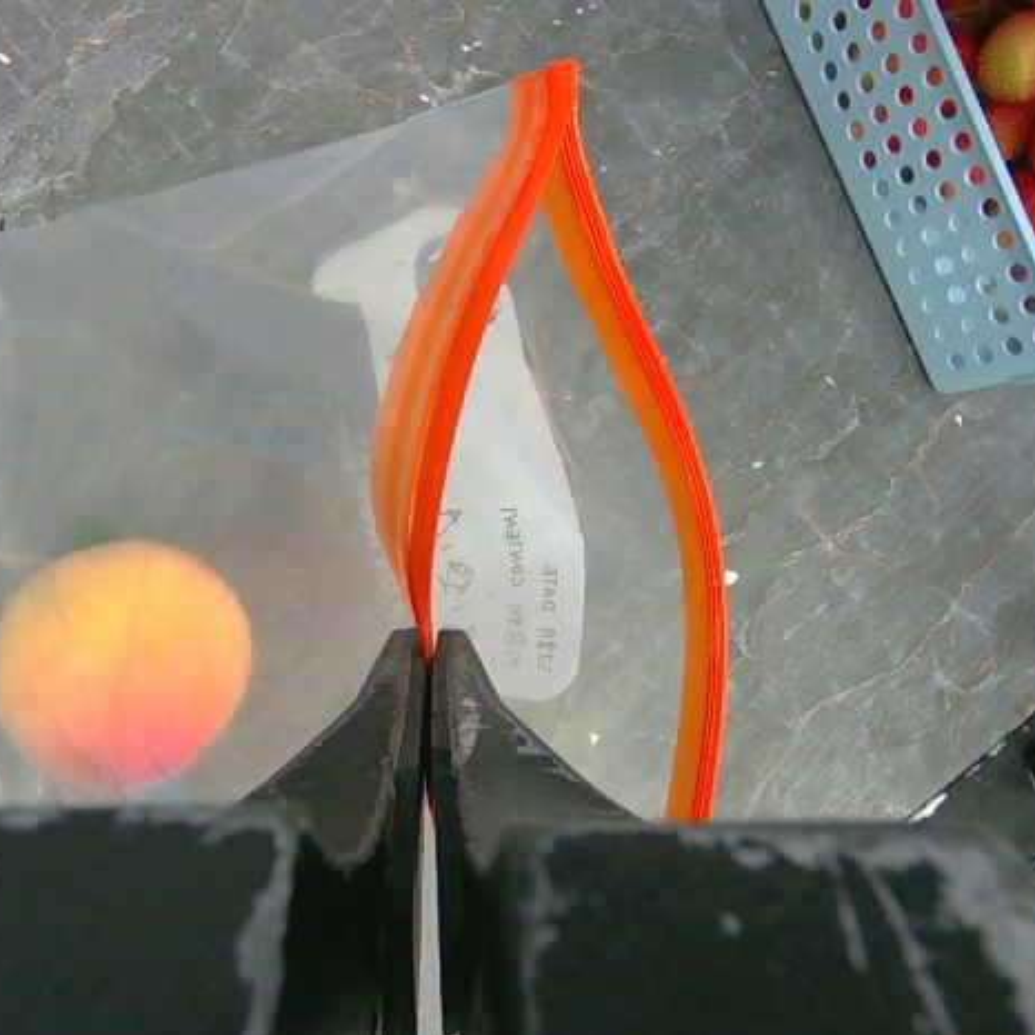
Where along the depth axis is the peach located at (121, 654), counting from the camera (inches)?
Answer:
Somewhere near 12.7 inches.
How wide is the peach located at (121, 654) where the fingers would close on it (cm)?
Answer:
Best guess: 9.3 centimeters.
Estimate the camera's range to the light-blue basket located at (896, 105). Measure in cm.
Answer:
I'd estimate 37.5 centimeters.
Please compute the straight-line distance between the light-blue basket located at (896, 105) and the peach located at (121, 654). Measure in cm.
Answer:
Just about 39.8 centimeters.
